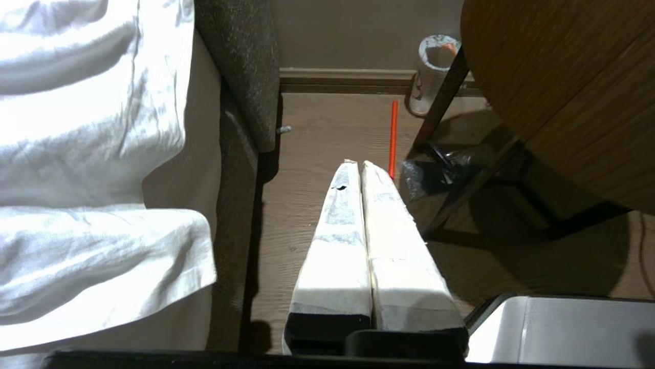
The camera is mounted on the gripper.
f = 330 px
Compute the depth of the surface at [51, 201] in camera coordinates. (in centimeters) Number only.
18
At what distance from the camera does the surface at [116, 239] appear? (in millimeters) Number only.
181
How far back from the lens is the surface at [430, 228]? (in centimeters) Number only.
73
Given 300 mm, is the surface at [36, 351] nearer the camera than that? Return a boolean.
True
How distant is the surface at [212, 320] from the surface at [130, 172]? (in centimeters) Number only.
29
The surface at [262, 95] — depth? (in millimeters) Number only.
575
